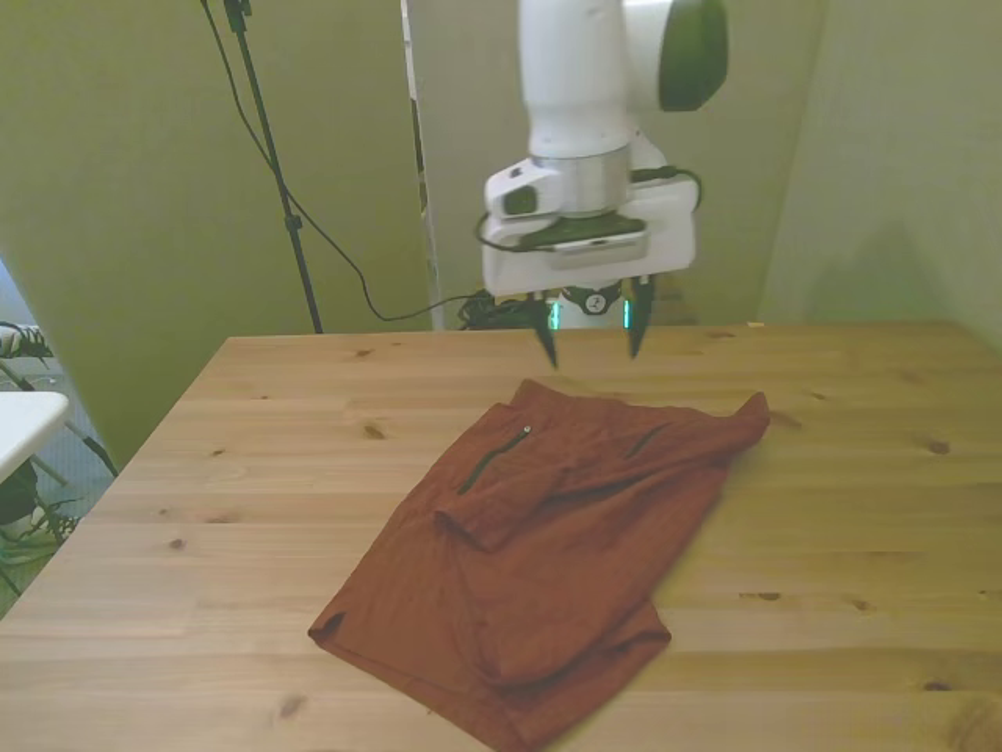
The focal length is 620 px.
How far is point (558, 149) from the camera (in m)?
0.500
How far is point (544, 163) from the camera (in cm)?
51.5
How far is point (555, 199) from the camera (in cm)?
52.0
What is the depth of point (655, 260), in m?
0.576
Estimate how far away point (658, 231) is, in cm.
56.1
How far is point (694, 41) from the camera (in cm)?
50.7
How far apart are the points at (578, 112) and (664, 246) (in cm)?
15.3
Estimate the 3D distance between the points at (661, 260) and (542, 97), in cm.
18.6
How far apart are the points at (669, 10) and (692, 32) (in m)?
0.029
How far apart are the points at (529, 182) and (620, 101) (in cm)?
9.5
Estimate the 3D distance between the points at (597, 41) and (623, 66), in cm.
3.4
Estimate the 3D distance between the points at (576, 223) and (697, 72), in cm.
15.7
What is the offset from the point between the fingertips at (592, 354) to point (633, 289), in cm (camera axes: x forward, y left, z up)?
-5.1, -3.2, 6.2
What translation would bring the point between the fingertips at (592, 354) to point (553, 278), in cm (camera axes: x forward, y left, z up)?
-6.9, 4.7, 7.0
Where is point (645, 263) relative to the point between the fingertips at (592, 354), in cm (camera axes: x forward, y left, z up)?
-7.3, -3.9, 8.2
